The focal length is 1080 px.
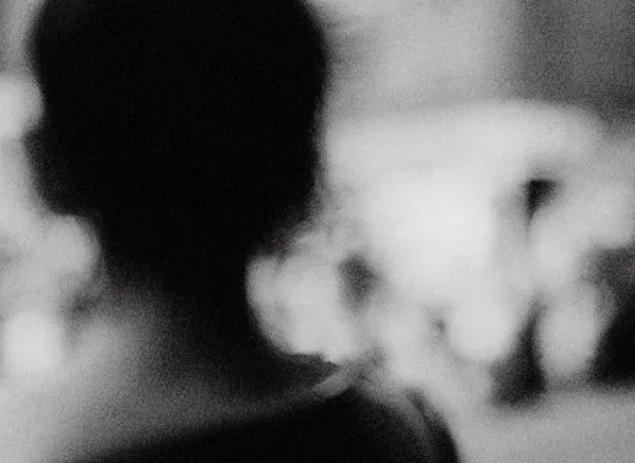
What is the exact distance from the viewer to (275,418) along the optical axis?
0.88 m

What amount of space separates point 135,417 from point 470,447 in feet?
14.8

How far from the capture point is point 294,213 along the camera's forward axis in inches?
42.9

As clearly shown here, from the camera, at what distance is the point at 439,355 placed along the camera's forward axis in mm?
6824

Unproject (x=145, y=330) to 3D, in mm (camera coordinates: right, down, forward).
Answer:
(-148, 85, 937)

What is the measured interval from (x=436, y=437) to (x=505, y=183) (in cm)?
669

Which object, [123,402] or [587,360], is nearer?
[123,402]

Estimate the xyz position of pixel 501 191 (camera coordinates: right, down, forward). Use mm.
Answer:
(1290, -279, 7534)

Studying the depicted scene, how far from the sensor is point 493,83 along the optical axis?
39.0 feet

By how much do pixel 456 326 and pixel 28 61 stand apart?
19.3 feet

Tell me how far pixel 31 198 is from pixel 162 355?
288 mm

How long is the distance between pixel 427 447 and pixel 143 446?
25 cm

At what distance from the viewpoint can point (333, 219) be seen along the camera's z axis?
1.53 metres

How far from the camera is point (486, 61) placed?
38.8 ft

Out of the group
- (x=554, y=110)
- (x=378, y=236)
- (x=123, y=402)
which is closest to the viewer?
(x=123, y=402)

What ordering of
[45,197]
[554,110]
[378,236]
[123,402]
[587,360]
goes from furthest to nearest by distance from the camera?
[554,110] → [378,236] → [587,360] → [45,197] → [123,402]

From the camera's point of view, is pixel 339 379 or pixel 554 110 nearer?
pixel 339 379

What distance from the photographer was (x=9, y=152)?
133 centimetres

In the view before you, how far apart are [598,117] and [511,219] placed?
608 cm

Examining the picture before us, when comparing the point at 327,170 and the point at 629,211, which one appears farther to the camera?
the point at 629,211

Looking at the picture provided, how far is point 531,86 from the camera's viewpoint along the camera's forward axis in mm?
12047

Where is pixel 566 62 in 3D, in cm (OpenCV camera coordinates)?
(289, -195, 1235)

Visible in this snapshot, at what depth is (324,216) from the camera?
51.1 inches
